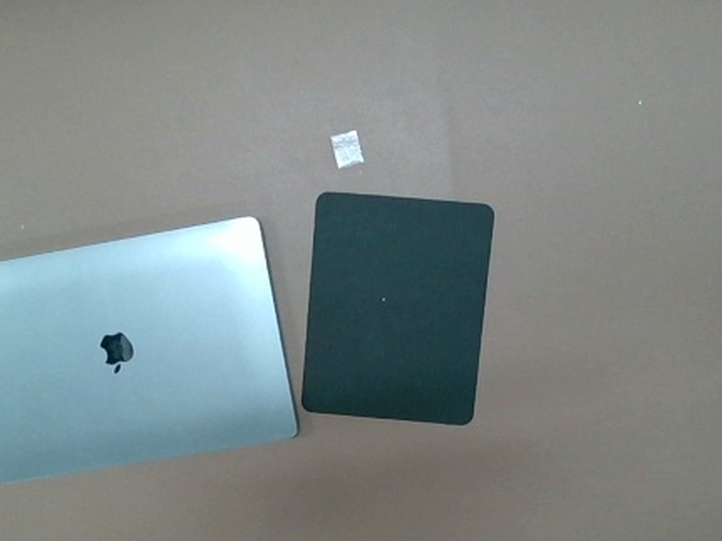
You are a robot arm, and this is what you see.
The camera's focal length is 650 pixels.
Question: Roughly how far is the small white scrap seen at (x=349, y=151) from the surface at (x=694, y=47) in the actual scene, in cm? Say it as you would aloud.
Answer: Thirty-one centimetres.

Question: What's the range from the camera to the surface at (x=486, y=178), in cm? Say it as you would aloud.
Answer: Fifty-nine centimetres.

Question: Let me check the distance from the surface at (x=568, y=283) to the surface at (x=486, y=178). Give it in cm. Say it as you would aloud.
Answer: Twelve centimetres.

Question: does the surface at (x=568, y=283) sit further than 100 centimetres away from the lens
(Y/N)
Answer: N.

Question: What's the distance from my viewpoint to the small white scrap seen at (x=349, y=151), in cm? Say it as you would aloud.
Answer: Fifty-nine centimetres.

